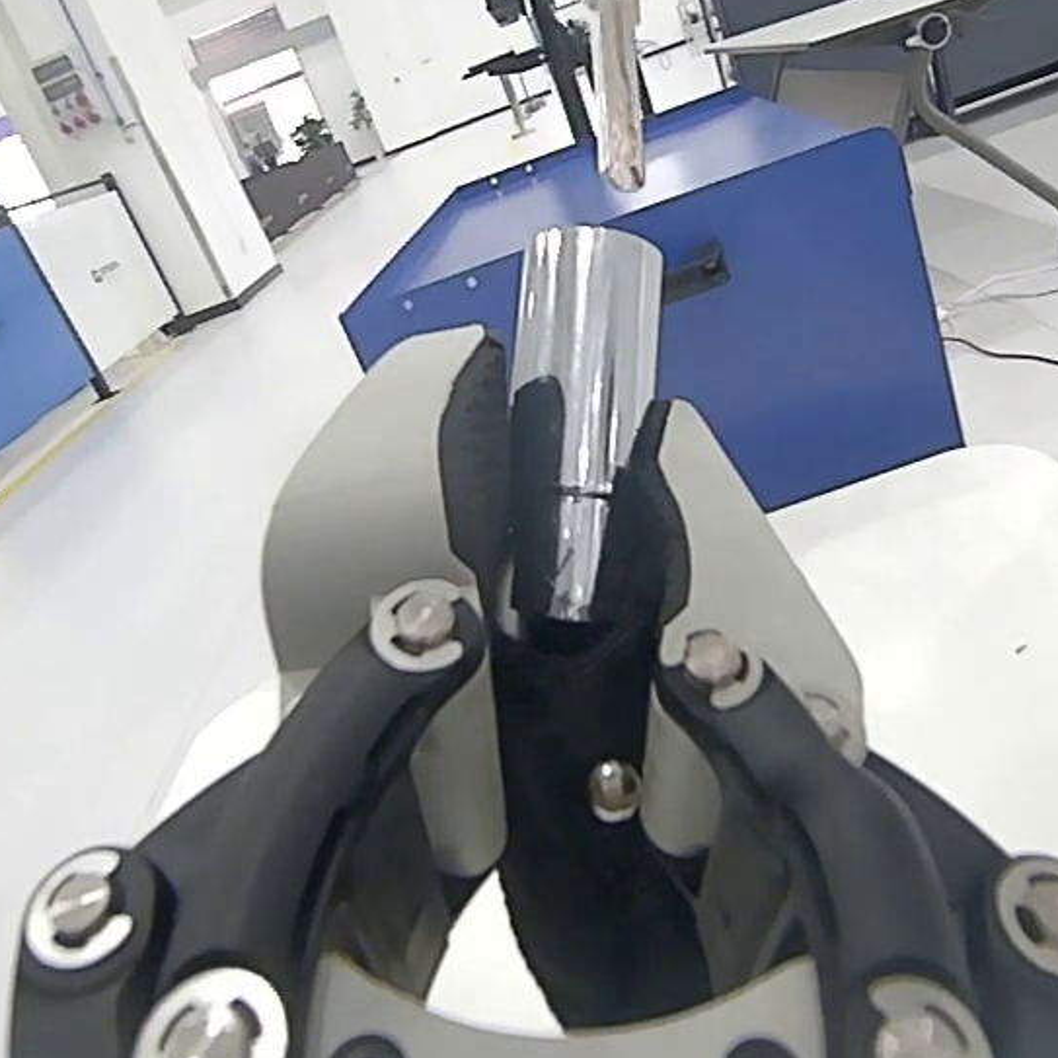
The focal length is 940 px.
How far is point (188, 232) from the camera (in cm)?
594.5
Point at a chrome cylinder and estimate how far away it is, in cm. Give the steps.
Location: (593, 285)
Edge pixels: (521, 420), (638, 429)
Apparent span = sqrt((638 - 521)^2 + (429 - 420)^2) = 117 px
Actual span ≈ 1.5 cm
Distance from the camera = focal length * actual span / apparent span = 940 * 1.5 / 117 = 12.1 cm
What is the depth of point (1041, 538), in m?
0.515
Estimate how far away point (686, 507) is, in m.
0.109
